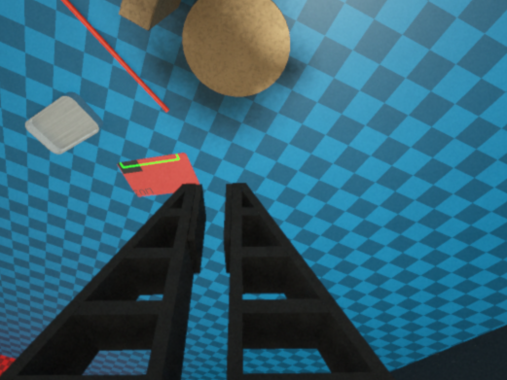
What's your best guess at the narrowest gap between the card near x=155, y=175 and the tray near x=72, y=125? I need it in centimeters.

roughly 4 cm

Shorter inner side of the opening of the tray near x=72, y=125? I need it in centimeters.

roughly 4 cm

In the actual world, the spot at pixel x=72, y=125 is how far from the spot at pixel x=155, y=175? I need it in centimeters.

roughly 10 cm

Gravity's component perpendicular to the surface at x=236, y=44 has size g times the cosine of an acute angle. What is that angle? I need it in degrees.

roughly 0°

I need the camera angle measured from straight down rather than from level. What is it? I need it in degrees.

roughly 43°

